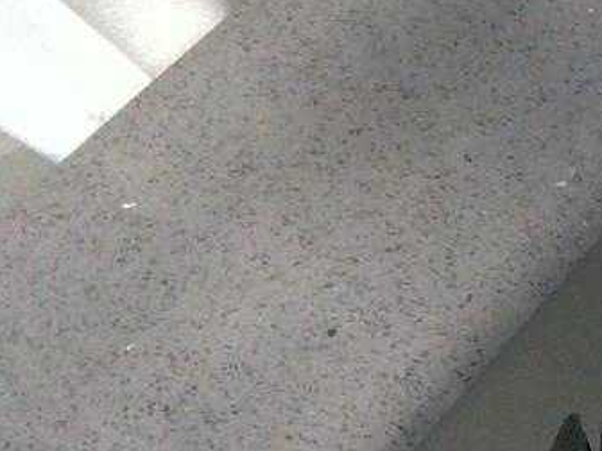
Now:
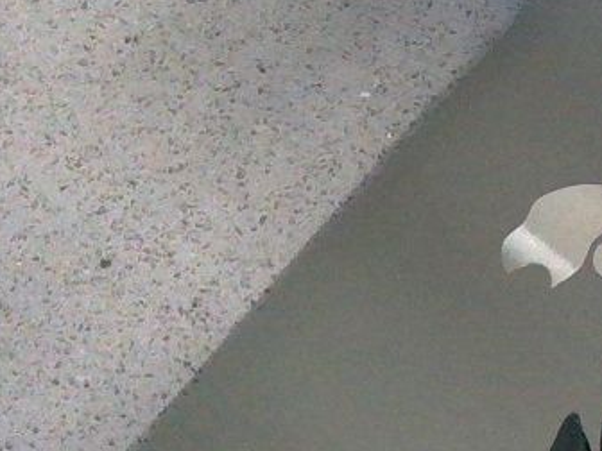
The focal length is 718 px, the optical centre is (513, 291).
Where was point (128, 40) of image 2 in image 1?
[352, 132]
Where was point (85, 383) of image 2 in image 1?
[313, 440]
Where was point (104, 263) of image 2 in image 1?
[330, 332]
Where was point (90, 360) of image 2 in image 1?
[318, 419]
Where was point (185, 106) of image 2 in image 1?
[401, 192]
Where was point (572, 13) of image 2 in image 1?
out of view
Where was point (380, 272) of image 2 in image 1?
[579, 352]
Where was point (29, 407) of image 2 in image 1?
out of view
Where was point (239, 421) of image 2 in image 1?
out of view
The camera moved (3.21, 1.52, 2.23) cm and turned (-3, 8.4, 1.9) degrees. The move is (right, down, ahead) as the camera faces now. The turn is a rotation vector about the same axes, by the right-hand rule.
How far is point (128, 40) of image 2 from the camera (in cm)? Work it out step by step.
Same point in image 1: (352, 132)
Lens distortion: small
Without the rotation = (352, 132) rotated by (3, -8.4, -1.9) degrees = (228, 91)
Parallax in x = 228 - 128 = 100 px
Pixels from centre = 228 - 513 = -285 px
Depth = (focal length × move right - pixels from centre × move ahead) / parallax = (718 × 3.21 - (-285) × 2.23) / 100 = (2304.78 - (-635.55)) / 100 = 2940.33 / 100 = 29.4 cm
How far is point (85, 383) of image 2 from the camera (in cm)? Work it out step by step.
Same point in image 1: (313, 440)
Lens distortion: small
Without the rotation = (313, 440) rotated by (3, -8.4, -1.9) degrees = (201, 417)
Parallax in x = 201 - 85 = 116 px
Pixels from centre = 201 - 513 = -312 px
Depth = (focal length × move right - pixels from centre × move ahead) / parallax = (718 × 3.21 - (-312) × 2.23) / 116 = (2304.78 - (-695.76)) / 116 = 3000.54 / 116 = 25.9 cm
